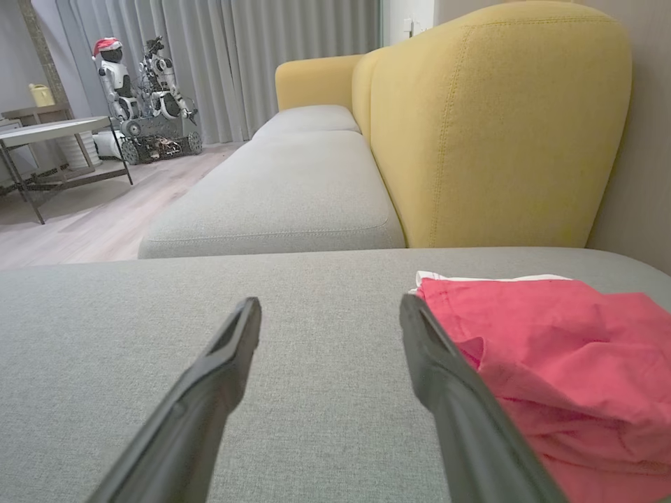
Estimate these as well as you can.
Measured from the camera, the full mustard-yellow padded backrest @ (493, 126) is 53.4 centimeters away.
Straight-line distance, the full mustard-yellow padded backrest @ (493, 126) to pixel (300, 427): 50.2 centimeters.
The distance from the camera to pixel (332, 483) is 20.8 centimeters.
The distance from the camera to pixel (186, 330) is 34.3 centimeters.
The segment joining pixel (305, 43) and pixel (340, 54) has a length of 35.0 centimeters.
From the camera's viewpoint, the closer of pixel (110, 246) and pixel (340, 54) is pixel (110, 246).
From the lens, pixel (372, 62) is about 159.6 centimeters away.
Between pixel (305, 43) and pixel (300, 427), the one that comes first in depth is pixel (300, 427).
